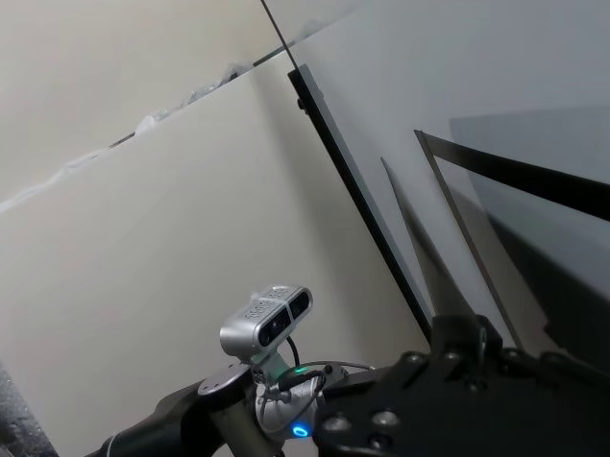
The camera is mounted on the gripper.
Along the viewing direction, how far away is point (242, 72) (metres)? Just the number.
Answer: 1.080
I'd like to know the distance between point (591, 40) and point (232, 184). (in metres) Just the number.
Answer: 0.936
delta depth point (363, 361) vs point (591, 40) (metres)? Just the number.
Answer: 0.962
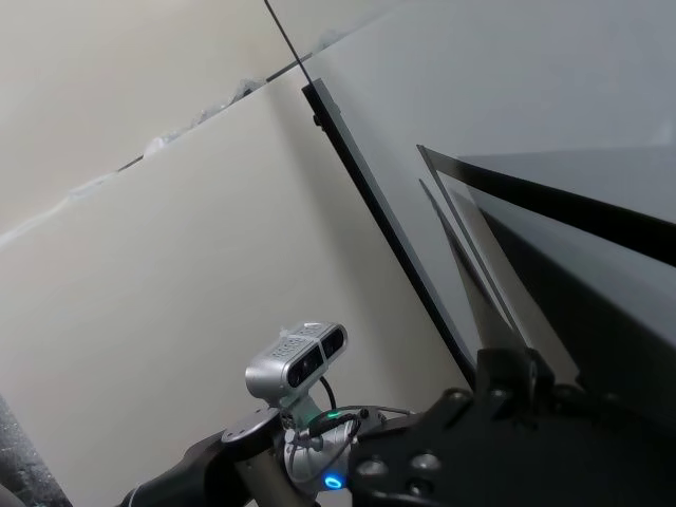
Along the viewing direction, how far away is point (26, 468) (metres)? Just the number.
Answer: 1.172
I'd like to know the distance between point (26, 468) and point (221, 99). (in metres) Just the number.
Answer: 0.761
